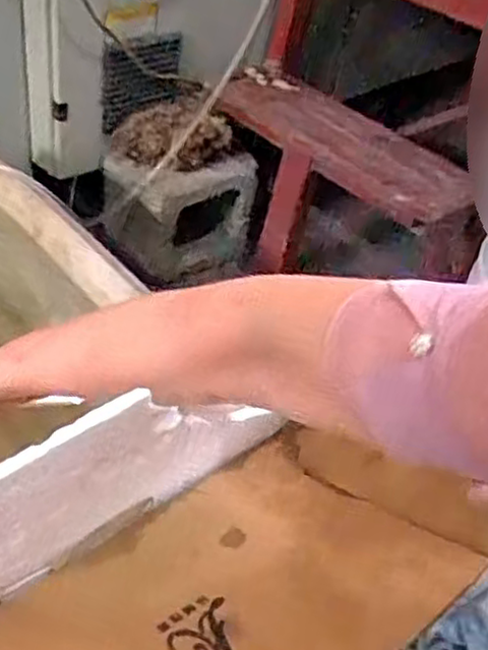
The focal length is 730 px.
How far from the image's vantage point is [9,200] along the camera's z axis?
1033 millimetres

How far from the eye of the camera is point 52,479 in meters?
0.377

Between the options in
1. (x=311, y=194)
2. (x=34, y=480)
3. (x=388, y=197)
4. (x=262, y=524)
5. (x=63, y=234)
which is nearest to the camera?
(x=34, y=480)

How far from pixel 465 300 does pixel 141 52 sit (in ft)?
3.250

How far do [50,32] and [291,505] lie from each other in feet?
3.095

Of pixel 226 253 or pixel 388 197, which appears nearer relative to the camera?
pixel 388 197

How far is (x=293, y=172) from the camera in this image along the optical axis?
124.8 cm

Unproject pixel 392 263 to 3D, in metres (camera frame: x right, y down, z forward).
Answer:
(0.277, -0.114, 1.463)

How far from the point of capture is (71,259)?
0.925 metres

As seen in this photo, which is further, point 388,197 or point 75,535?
point 388,197

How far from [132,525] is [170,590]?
0.065 meters

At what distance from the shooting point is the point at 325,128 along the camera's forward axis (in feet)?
4.028

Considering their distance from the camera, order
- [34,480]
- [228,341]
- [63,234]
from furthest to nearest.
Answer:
1. [63,234]
2. [228,341]
3. [34,480]

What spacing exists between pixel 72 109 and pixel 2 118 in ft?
0.399

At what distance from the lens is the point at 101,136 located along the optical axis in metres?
1.245

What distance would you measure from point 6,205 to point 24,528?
744mm

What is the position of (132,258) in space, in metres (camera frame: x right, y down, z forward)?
(-0.216, -0.124, 1.374)

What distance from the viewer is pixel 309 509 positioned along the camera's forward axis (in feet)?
1.474

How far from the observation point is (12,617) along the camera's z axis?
0.403 m

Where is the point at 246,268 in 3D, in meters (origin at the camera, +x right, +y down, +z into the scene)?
(-0.002, -0.110, 1.457)

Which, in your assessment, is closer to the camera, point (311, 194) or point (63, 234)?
point (63, 234)

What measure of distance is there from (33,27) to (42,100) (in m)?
0.112

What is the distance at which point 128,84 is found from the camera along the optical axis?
1.205 m
